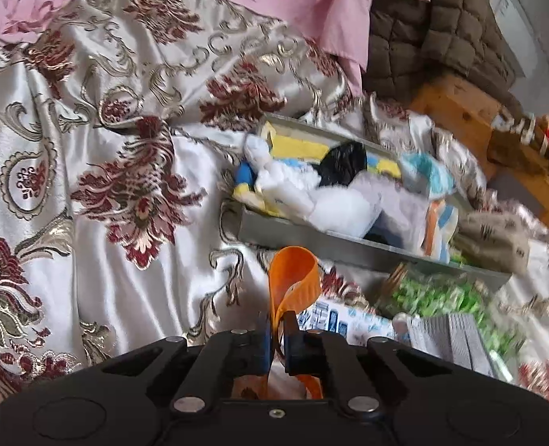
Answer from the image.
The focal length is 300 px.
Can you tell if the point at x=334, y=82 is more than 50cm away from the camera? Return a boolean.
True
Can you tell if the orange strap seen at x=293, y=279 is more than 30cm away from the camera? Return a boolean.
False
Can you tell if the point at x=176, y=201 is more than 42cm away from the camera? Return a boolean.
False
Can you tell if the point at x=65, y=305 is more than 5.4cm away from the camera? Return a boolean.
True
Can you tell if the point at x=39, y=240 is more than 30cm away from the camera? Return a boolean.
False
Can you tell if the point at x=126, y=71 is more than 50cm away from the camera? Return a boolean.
False
